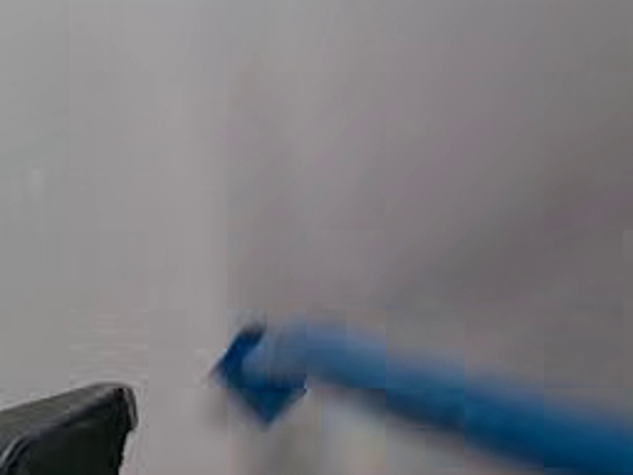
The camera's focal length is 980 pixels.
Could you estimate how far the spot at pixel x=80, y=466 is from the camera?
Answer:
0.084 metres
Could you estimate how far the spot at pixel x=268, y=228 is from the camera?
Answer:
0.144 metres
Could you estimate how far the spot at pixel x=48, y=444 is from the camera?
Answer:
0.077 metres
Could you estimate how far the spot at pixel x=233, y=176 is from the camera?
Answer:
0.152 metres
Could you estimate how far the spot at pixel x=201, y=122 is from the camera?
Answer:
0.160 metres
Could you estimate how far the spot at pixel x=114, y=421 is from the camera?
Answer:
0.093 metres
